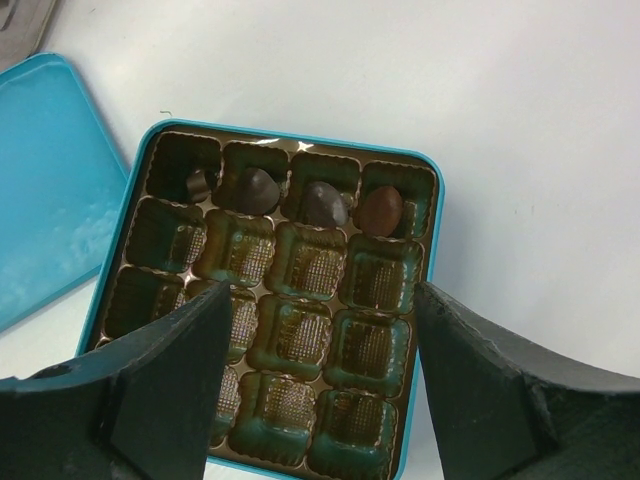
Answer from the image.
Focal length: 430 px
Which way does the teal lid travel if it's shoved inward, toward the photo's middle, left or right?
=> Right
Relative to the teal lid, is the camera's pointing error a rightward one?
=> Yes
